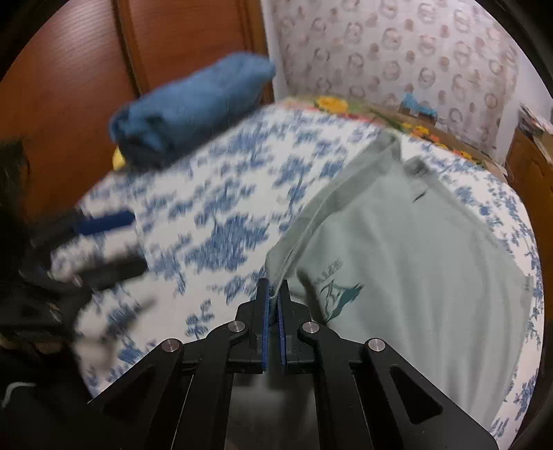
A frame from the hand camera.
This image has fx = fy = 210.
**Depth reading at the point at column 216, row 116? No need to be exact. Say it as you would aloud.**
Twenty-seven centimetres

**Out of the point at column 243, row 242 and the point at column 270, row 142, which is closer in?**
The point at column 243, row 242

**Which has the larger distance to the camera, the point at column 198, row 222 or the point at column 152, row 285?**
The point at column 198, row 222

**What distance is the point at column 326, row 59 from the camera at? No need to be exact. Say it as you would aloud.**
One hundred forty-four centimetres

